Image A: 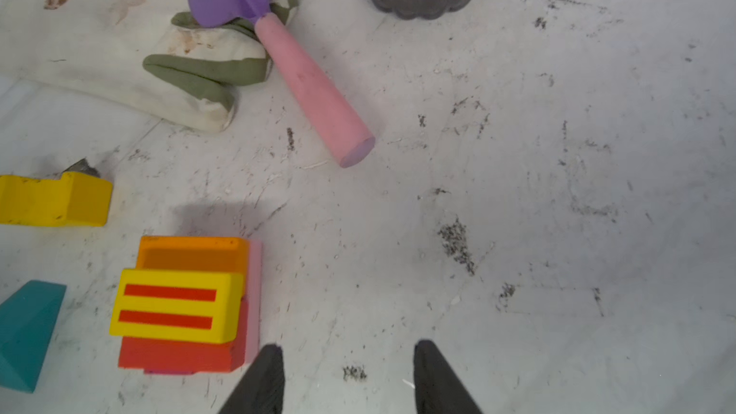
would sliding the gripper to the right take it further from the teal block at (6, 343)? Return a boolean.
True

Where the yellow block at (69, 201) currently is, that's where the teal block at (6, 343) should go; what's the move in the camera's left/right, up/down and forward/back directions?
2.2 cm to the right, 7.2 cm up, 1.5 cm forward.

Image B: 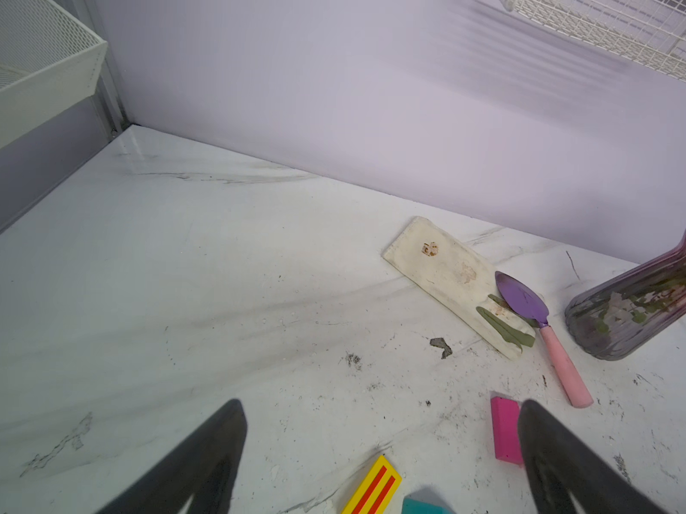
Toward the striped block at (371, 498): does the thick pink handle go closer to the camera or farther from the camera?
Closer.

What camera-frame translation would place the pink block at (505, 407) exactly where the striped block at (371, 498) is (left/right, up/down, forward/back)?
15.7 cm to the left, 3.2 cm down, 8.8 cm back.

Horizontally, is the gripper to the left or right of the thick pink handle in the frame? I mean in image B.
Left.

